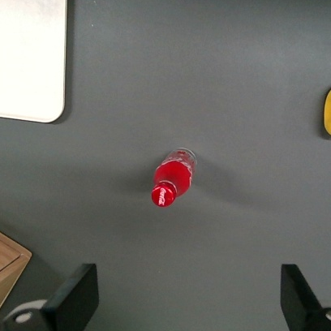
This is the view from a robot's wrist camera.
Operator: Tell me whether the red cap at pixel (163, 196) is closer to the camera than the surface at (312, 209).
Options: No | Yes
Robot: Yes
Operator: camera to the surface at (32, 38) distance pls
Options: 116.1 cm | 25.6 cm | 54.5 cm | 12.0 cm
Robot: 54.5 cm
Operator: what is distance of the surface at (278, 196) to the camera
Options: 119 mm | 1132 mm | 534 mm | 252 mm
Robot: 534 mm
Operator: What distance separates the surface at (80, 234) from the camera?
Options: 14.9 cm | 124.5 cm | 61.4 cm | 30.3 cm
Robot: 61.4 cm
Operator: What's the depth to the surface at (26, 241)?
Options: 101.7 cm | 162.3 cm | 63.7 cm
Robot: 63.7 cm
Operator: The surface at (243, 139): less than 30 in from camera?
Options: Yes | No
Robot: Yes
